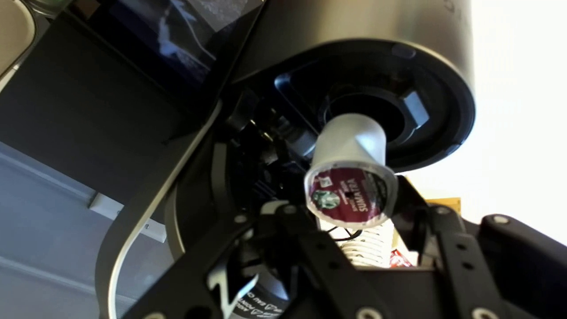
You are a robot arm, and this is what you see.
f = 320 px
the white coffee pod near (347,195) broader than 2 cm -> Yes
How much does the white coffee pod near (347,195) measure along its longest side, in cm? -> 6.0
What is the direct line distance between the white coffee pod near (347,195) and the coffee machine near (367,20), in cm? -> 8.5
